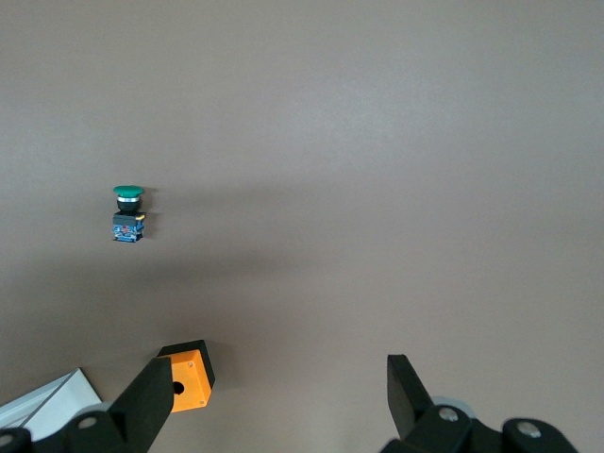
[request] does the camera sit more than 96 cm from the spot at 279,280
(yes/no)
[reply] No
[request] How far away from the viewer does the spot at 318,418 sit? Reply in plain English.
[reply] That's 62.2 cm.
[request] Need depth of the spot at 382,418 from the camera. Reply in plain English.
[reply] Looks like 62.5 cm.
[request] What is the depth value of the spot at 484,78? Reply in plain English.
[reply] Roughly 51.3 cm from the viewpoint.
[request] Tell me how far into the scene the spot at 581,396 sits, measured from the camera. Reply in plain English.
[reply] About 62.2 cm from the camera.
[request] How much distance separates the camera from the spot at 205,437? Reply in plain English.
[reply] 62.7 cm or so.
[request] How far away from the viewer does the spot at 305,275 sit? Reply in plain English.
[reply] 56.9 cm from the camera.
